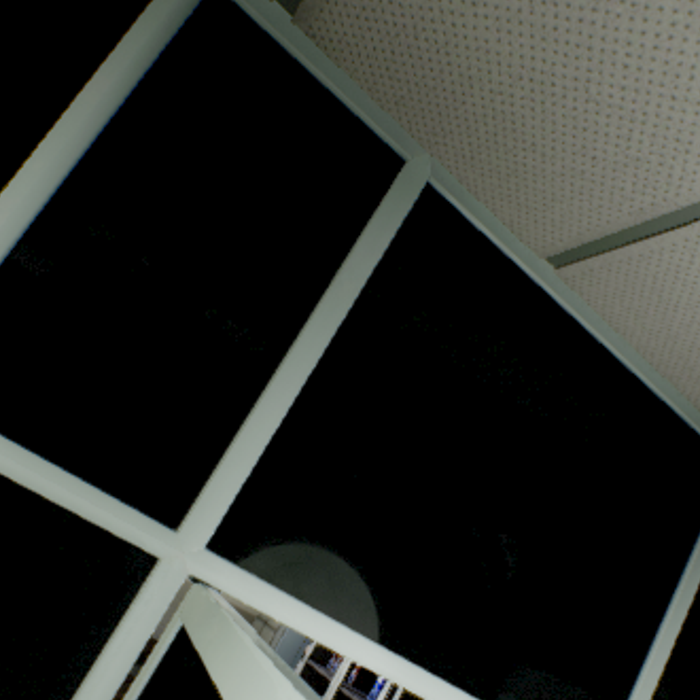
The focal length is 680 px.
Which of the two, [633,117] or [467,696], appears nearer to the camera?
[633,117]

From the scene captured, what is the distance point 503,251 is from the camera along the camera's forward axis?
209 cm

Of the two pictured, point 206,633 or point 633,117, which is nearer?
point 206,633

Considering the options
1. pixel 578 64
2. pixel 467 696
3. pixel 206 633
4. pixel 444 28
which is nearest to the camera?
pixel 206 633

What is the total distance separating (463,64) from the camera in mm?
1678

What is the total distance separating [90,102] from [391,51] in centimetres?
71

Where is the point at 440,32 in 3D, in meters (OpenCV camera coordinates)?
(0.21, -0.69, 1.64)

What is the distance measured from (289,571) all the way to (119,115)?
45.9 inches

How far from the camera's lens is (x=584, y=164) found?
1.72 metres

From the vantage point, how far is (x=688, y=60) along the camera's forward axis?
1367mm

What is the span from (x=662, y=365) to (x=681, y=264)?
53cm

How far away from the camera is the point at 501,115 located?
174 centimetres

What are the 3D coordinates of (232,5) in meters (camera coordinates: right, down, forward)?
(-0.28, -0.83, 1.85)

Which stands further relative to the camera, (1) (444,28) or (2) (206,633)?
(1) (444,28)

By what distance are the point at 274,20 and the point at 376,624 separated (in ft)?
5.21

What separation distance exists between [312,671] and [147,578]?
3.17 m

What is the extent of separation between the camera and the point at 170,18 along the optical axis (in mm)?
1750

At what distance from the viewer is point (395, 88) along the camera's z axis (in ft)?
6.11

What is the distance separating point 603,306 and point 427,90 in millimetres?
853

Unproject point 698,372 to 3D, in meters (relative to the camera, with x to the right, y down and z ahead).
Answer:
(1.13, 0.08, 2.15)

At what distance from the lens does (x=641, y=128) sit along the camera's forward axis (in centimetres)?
154

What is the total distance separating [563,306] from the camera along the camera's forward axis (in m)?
2.16

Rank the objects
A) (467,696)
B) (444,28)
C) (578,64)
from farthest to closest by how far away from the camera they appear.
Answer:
(467,696)
(444,28)
(578,64)
